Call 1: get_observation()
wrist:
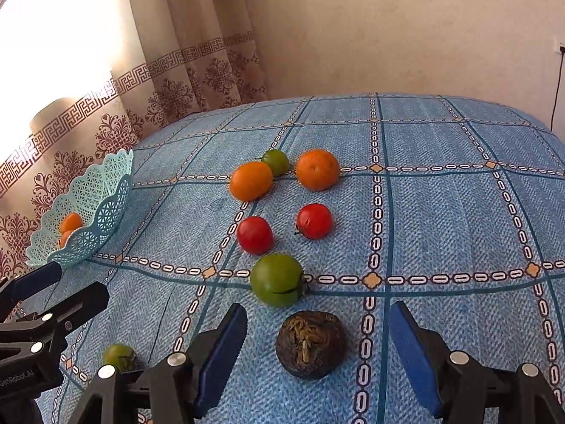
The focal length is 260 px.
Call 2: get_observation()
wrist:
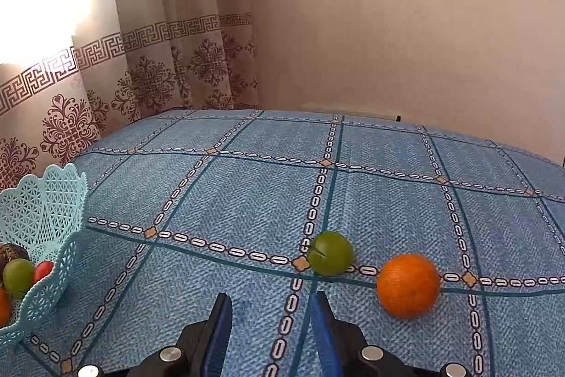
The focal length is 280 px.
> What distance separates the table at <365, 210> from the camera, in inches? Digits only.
8.8
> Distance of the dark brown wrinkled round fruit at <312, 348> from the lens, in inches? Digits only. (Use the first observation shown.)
4.9
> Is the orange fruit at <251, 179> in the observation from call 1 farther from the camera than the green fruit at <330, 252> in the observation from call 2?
yes
